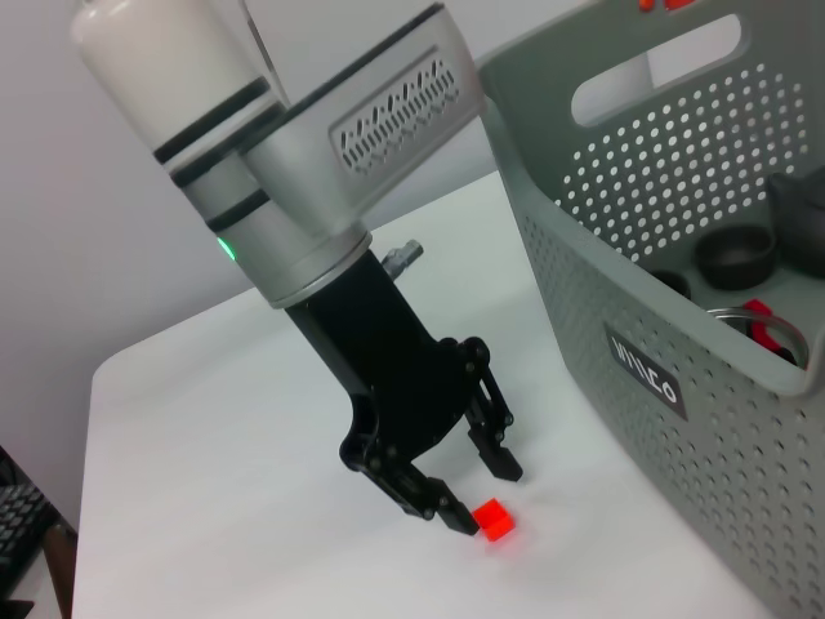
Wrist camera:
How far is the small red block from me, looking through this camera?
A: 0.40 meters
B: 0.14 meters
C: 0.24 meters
A
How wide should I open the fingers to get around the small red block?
0.02 meters
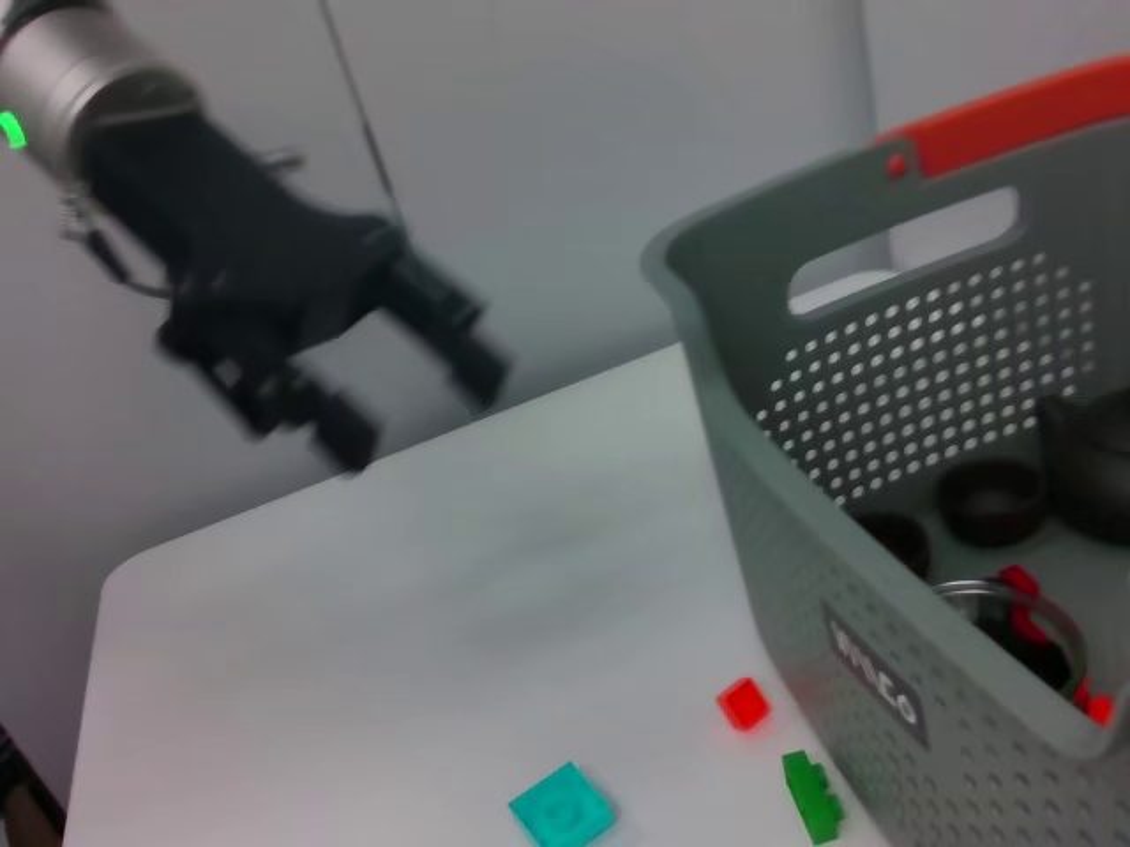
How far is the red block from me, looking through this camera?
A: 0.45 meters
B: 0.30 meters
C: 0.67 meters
A
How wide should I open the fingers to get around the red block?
0.02 meters
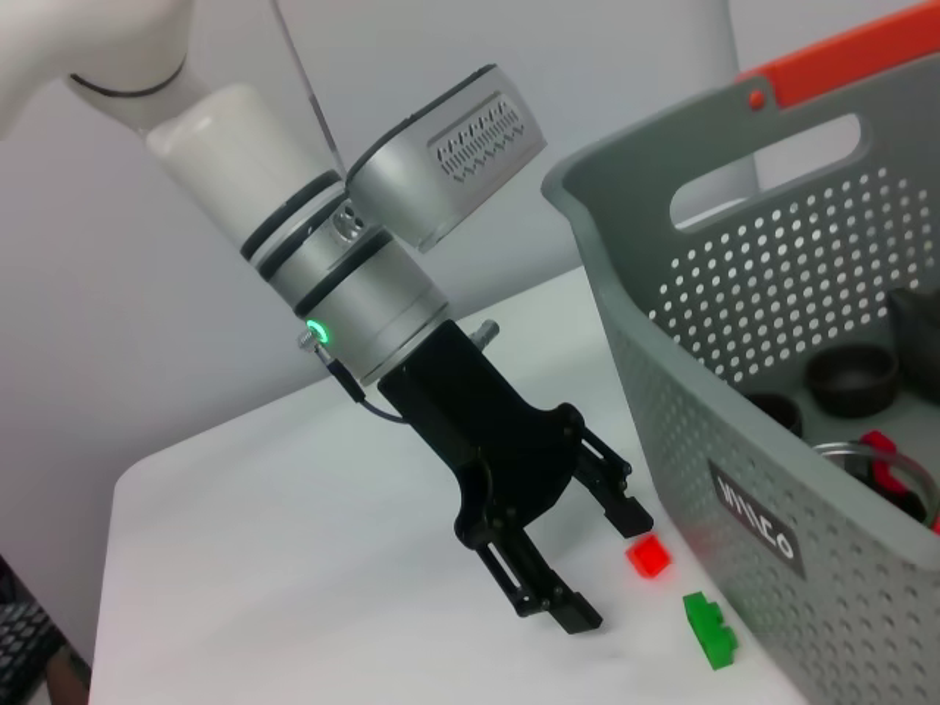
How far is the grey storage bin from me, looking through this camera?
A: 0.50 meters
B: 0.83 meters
A
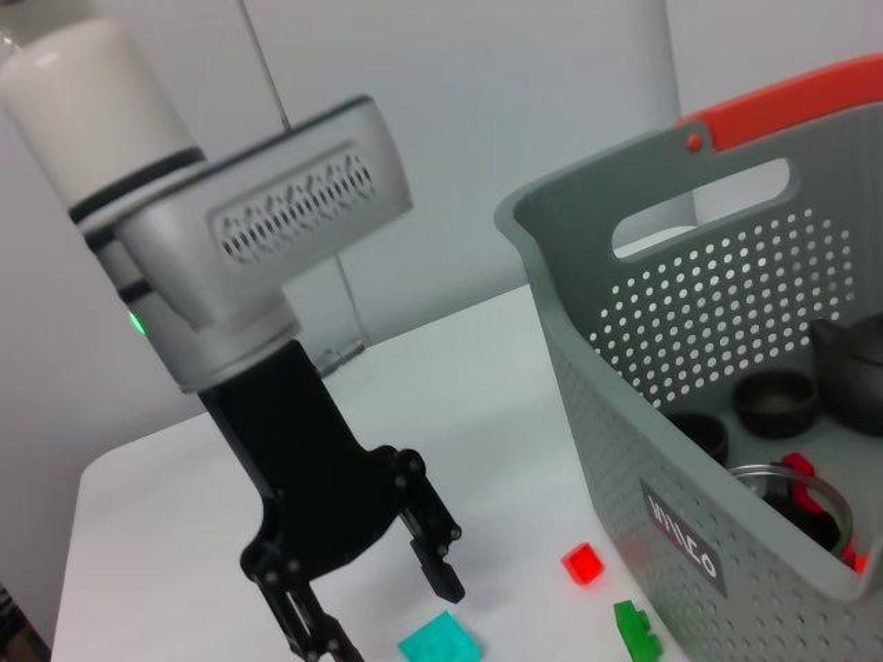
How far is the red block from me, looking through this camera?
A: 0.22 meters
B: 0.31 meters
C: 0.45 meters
C
